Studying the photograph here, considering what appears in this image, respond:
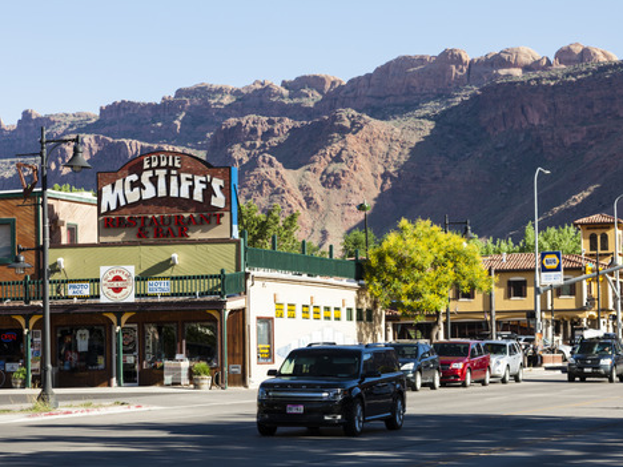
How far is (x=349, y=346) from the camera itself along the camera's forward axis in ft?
83.8

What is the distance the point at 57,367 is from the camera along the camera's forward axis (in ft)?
172

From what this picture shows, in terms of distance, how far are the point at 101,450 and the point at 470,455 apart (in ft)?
22.0

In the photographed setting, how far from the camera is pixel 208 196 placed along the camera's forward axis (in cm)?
5426

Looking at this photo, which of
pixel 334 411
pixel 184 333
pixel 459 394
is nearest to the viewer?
pixel 334 411

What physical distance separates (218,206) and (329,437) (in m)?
30.4

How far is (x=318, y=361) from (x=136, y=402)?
15.7 m

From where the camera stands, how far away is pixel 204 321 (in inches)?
2007

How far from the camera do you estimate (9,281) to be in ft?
177

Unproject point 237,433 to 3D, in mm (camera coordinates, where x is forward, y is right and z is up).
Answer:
(25658, -1546, -4195)

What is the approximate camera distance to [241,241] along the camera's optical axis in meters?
50.9

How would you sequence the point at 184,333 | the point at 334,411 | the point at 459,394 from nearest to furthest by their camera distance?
the point at 334,411 → the point at 459,394 → the point at 184,333

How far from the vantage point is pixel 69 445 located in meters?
23.4

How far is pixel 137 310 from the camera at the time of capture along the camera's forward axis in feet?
165

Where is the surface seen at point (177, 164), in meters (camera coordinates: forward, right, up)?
(54.34, -5.92, 3.07)

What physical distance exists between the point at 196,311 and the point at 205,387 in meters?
3.57

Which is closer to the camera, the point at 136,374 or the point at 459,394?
the point at 459,394

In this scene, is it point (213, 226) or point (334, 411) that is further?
point (213, 226)

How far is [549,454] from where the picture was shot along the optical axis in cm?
2003

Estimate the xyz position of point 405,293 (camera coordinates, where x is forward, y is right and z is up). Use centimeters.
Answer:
(6538, 507, -324)

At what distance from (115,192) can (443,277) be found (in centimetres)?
2031

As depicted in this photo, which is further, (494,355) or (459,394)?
(494,355)

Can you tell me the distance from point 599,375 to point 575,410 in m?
19.9
